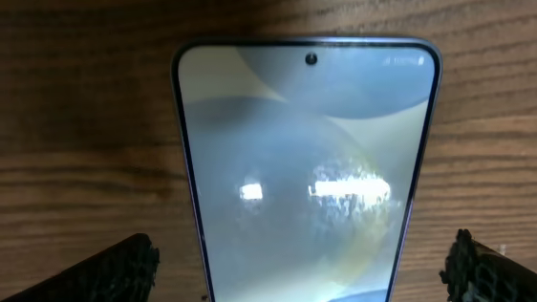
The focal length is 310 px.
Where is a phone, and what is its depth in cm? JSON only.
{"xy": [304, 109], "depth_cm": 9.1}
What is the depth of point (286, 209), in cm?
10.7
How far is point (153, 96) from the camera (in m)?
0.09
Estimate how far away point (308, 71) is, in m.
0.09
